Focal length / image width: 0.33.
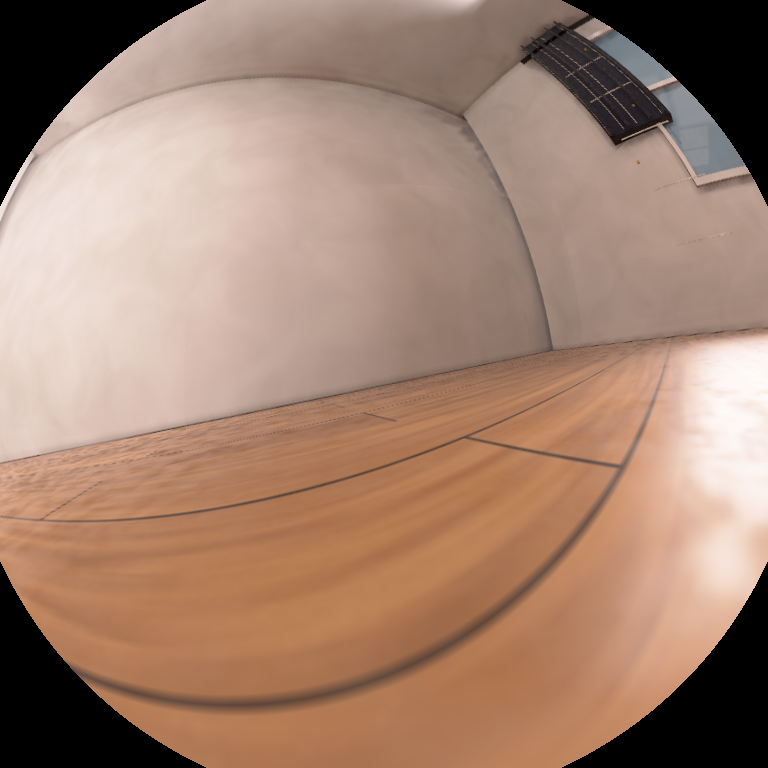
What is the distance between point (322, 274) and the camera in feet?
3.412

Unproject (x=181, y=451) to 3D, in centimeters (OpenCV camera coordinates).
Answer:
(-35.4, 11.8, 33.6)

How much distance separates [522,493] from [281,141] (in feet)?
5.937

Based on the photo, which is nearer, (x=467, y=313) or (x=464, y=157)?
(x=467, y=313)

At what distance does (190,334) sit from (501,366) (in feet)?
4.341

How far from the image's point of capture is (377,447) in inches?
9.44

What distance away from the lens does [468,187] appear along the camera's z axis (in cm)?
146.6

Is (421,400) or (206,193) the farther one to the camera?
(206,193)

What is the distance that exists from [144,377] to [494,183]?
109.55 inches

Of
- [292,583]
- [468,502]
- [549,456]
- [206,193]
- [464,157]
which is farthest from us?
[464,157]

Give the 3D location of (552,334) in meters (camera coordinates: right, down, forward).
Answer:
(1.290, -0.379, 1.633)

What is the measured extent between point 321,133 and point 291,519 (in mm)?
1906

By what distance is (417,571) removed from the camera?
73mm

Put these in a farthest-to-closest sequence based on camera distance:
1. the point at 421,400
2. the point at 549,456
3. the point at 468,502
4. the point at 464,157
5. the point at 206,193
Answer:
the point at 464,157 > the point at 206,193 > the point at 421,400 > the point at 549,456 > the point at 468,502

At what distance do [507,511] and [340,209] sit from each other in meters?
1.386

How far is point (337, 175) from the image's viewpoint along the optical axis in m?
1.063

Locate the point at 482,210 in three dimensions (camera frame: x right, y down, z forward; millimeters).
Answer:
(737, -1298, 1502)

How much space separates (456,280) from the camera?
1.345 metres

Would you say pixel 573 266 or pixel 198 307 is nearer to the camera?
pixel 198 307

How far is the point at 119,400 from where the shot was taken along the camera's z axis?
0.658 metres

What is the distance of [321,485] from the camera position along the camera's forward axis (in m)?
0.167

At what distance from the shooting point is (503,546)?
0.075m

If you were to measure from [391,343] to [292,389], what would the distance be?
49.1 cm
